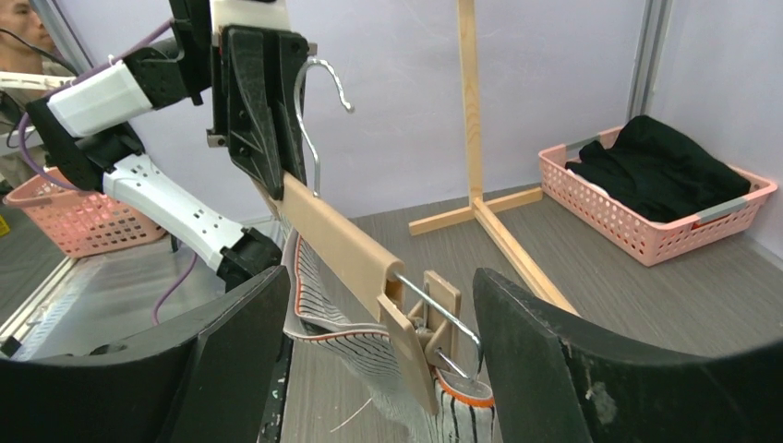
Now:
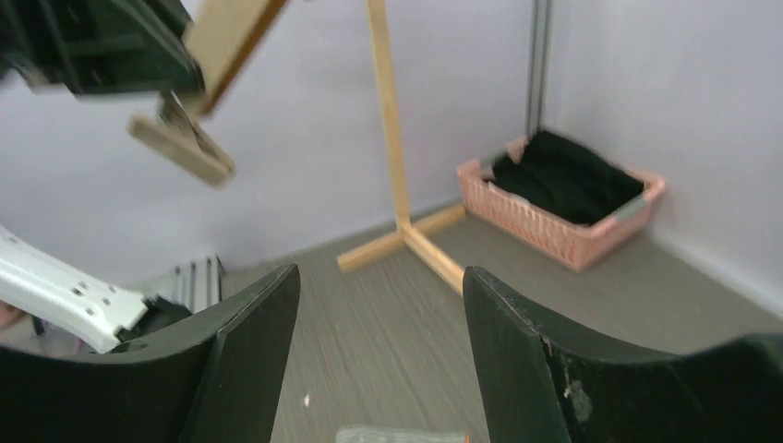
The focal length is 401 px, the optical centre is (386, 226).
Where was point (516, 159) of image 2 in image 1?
[607, 145]
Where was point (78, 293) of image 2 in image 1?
[197, 217]
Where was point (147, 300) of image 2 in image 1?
[244, 229]
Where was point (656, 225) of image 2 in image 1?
[760, 230]
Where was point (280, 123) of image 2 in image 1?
[373, 92]
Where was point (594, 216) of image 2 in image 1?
[677, 211]
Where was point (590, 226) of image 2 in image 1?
[669, 221]
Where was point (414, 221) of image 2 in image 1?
[487, 196]
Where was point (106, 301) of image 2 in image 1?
[216, 226]
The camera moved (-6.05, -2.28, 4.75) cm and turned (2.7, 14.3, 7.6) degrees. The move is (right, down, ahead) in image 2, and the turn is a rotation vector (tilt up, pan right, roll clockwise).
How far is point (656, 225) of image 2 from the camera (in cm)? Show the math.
Match in image 1: (760, 230)
Lens distortion: small
Corrected for the turn = (760, 230) rotated by (-2.7, -14.3, -7.6) degrees = (605, 211)
Shift in x = 605 − 656 = -51 px
Pixels from centre = 605 − 386 = 219 px
Depth = (focal length × move right − pixels from centre × move ahead) ÷ shift = (401 × (-6.05) − 219 × 4.75) ÷ (-51) = (-2426.05 − 1040.25) ÷ (-51) = -3466.3 ÷ (-51) = 68.0 cm
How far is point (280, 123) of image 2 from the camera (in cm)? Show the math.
Match in image 1: (373, 92)
Lens distortion: small
Corrected for the turn = (373, 92) rotated by (-2.7, -14.3, -7.6) degrees = (254, 117)
Shift in x = 254 − 280 = -26 px
Pixels from centre = 254 − 386 = -132 px
Depth = (focal length × move right − pixels from centre × move ahead) ÷ shift = (401 × (-6.05) − (-132) × 4.75) ÷ (-26) = (-2426.05 − (-627)) ÷ (-26) = -1799.05 ÷ (-26) = 69.2 cm
